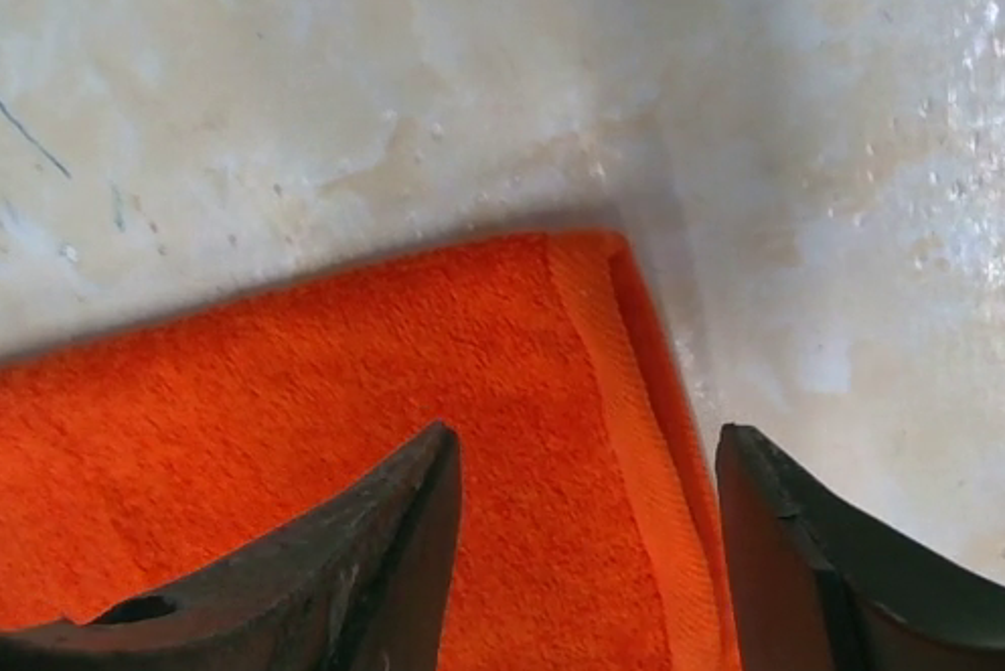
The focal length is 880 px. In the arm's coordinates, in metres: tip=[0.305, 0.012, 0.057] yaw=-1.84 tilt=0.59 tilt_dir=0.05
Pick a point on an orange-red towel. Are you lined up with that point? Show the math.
Orange-red towel: at (11, 495)
Where the gripper would land: (634, 357)
Error right in the picture ≈ -0.171 m
Error up in the picture ≈ -0.054 m
Picture right, in the arm's axes = (cos(yaw), sin(yaw)) = (cos(-1.84), sin(-1.84)) = (-0.266, -0.964)
Picture up, in the arm's axes = (-sin(yaw), cos(yaw)) = (0.964, -0.266)
Move = error right * picture right + error up * picture up = -0.171 * (-0.266, -0.964) + (-0.054) * (0.964, -0.266) = (-0.007, 0.179) m
Target = tip + move = (0.305, 0.012) + (-0.007, 0.179) = (0.298, 0.191) m
Length of the move = sqrt((-0.007)^2 + 0.179^2) = 0.179 m
Lined up (within 0.02 m)? 0.179 >= 0.02, so no
